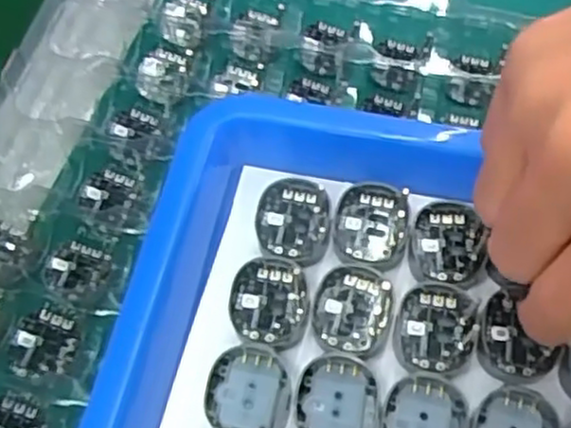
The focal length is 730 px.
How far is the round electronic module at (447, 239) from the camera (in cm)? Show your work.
Edges: (448, 201), (448, 285)
True span ≈ 2.8 cm
Span in pixels = 285 - 201 = 84 px
Depth = focal length × true span / span in pixels = 730 × 2.8 / 84 = 24.3 cm
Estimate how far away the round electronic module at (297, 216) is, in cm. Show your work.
Edges: (302, 179), (302, 267)
True span ≈ 3.0 cm
Span in pixels = 267 - 179 = 88 px
Depth = focal length × true span / span in pixels = 730 × 3.0 / 88 = 24.9 cm
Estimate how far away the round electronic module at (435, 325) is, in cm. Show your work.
Edges: (435, 285), (436, 375)
True span ≈ 2.8 cm
Span in pixels = √((436 - 435)² + (375 - 285)²) = 90 px
Depth = focal length × true span / span in pixels = 730 × 2.8 / 90 = 22.7 cm
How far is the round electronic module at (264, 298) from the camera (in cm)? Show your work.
Edges: (276, 259), (276, 350)
True span ≈ 3.0 cm
Span in pixels = 350 - 259 = 91 px
Depth = focal length × true span / span in pixels = 730 × 3.0 / 91 = 24.1 cm
